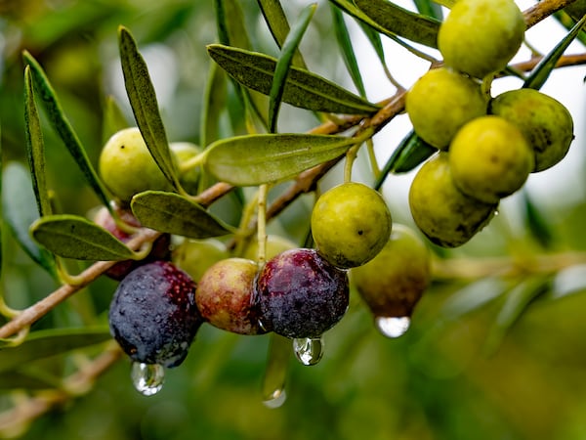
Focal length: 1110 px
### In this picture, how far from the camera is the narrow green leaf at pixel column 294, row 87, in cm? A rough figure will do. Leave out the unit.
17

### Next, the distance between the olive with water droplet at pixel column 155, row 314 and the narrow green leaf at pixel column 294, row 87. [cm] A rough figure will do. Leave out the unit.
4

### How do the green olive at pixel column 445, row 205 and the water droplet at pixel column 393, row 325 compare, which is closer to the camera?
green olive

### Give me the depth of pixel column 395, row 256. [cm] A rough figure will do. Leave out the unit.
19

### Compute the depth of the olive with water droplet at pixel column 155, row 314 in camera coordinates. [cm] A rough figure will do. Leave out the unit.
17

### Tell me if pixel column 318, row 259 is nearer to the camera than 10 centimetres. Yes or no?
no

